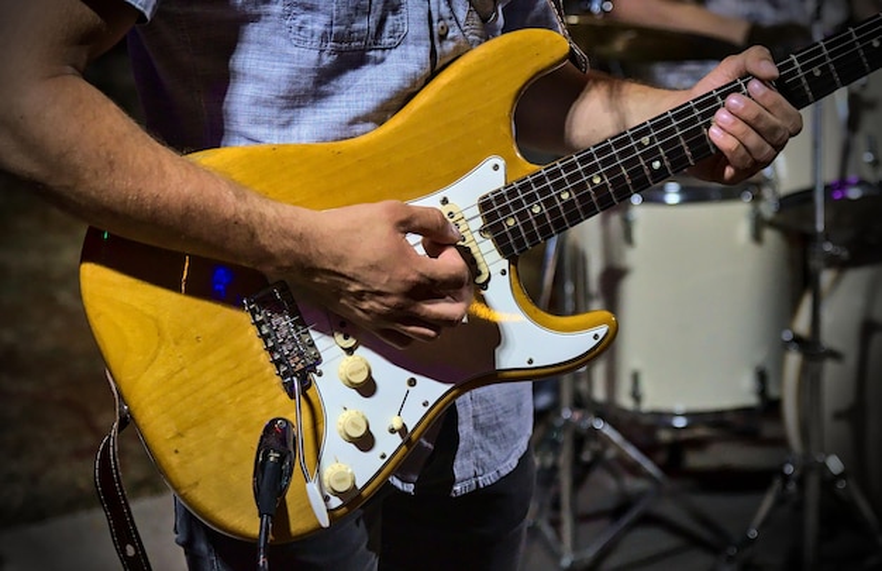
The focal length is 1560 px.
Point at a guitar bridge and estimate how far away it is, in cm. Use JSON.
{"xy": [283, 336], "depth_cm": 130.1}
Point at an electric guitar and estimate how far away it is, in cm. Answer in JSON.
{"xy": [340, 370], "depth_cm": 131.6}
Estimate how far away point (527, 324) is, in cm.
136.8
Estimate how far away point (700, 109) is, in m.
1.416
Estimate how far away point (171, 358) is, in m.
1.277
